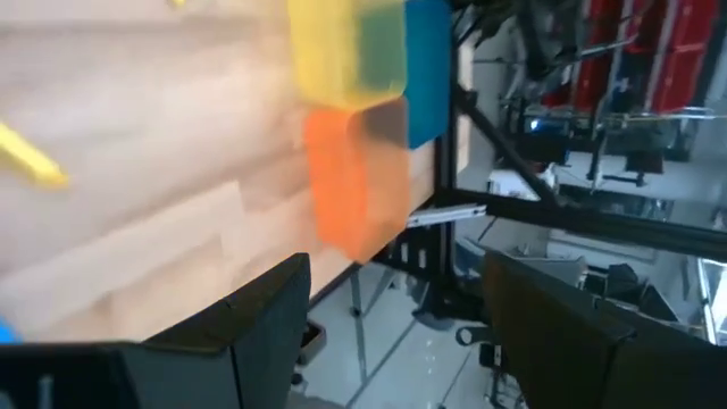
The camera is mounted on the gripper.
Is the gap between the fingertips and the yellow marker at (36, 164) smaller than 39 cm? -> yes
